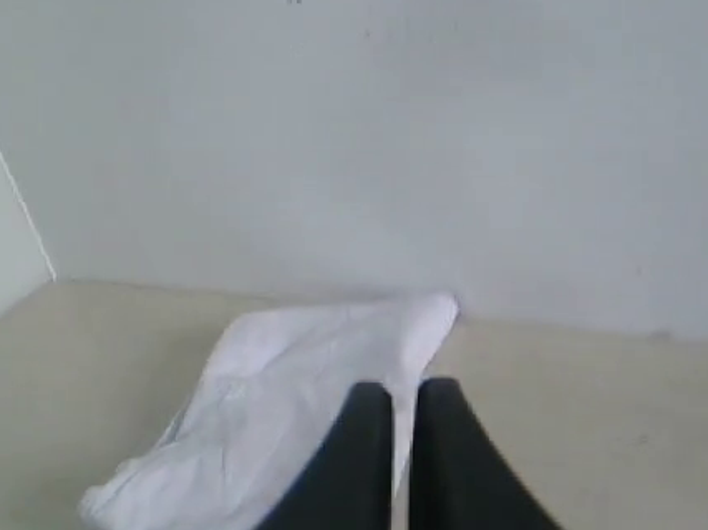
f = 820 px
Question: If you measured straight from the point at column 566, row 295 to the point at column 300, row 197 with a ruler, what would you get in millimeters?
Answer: 277

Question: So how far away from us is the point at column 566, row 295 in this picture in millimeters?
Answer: 716

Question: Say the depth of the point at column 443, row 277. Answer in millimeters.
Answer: 781

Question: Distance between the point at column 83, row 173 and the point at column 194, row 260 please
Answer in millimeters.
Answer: 165

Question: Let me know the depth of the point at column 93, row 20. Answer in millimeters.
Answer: 812

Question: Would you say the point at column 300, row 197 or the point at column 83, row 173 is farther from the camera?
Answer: point at column 83, row 173

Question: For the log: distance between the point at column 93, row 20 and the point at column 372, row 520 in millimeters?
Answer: 818

